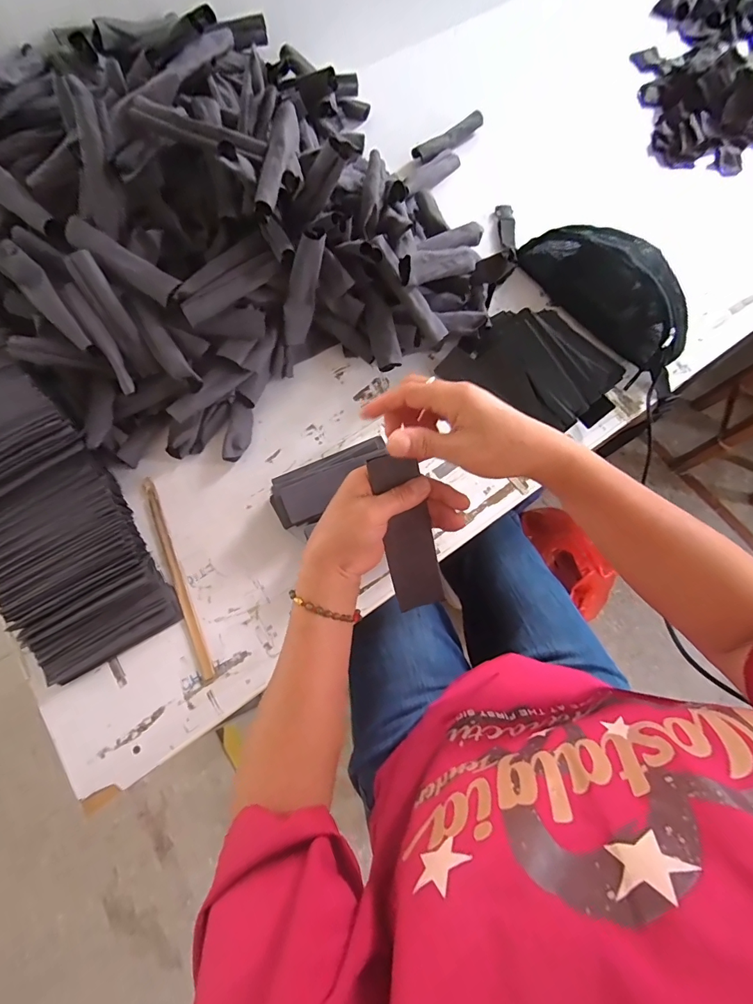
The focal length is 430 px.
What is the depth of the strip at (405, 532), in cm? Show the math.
Edge pixels: (387, 452), (421, 606)
True span ≈ 14.1 cm
Span in pixels = √((421 − 387)² + (606 − 452)²) = 158 px
Distance from the camera = focal length × true span ÷ span in pixels = 430 × 14.1 ÷ 158 = 38.4 cm
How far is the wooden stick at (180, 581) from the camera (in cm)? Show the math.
Edge pixels: (143, 480), (210, 683)
True span ≈ 26.5 cm
Span in pixels = √((210 − 143)² + (683 − 480)²) = 214 px
Distance from the camera = focal length × true span ÷ span in pixels = 430 × 26.5 ÷ 214 = 53.2 cm
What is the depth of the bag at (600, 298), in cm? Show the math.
Edge pixels: (533, 238), (680, 355)
True span ≈ 27.6 cm
Span in pixels = √((680 − 533)² + (355 − 238)²) = 188 px
Distance from the camera = focal length × true span ÷ span in pixels = 430 × 27.6 ÷ 188 = 63.1 cm
